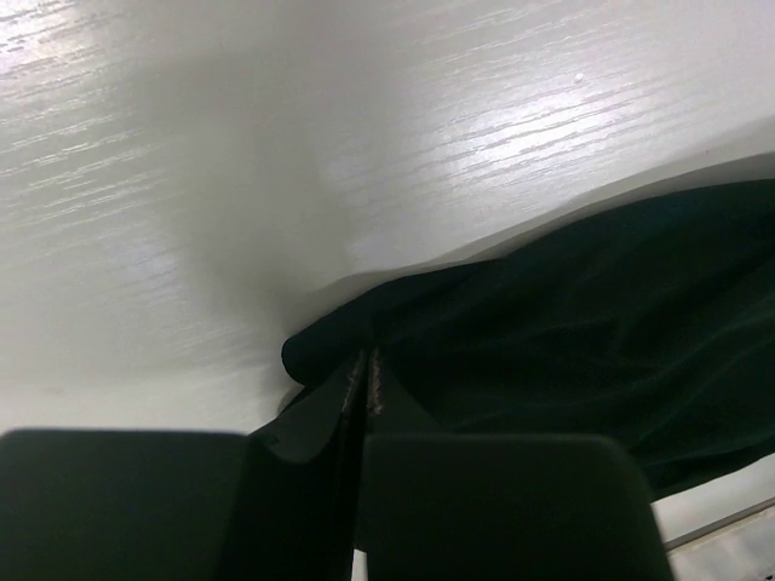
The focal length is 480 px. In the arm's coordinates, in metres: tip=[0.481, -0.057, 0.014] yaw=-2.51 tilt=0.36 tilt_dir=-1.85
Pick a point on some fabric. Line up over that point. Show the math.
Fabric: at (625, 327)
Going straight down, the gripper lands at: (366, 343)
Error right in the picture ~ 0.089 m
Error up in the picture ~ -0.004 m
Picture right, in the arm's axes = (cos(yaw), sin(yaw)) = (cos(-2.51), sin(-2.51)) = (-0.807, -0.590)
Picture up, in the arm's axes = (-sin(yaw), cos(yaw)) = (0.590, -0.807)
Move = error right * picture right + error up * picture up = 0.089 * (-0.807, -0.590) + (-0.004) * (0.590, -0.807) = (-0.074, -0.049) m
New position = tip + move = (0.481, -0.057) + (-0.074, -0.049) = (0.407, -0.106) m
Distance to move = sqrt((-0.074)**2 + (-0.049)**2) = 0.089 m
Lined up before moving (within 0.02 m)? 0.089 >= 0.02, so no
